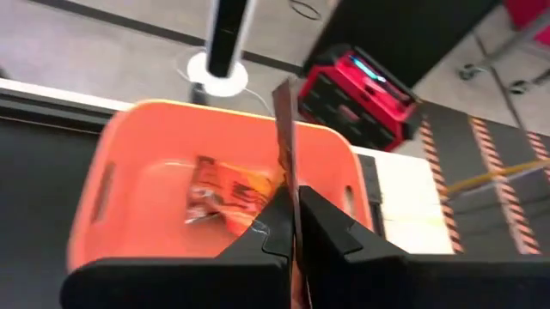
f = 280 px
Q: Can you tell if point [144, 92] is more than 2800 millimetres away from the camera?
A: nope
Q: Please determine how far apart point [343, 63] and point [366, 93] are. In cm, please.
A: That's roughly 16.3 centimetres.
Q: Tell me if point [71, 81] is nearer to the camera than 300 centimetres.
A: yep
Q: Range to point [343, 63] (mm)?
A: Estimated at 1198 millimetres.
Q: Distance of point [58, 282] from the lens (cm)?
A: About 21.3 centimetres.
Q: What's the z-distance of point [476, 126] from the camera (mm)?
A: That's 1910 millimetres.
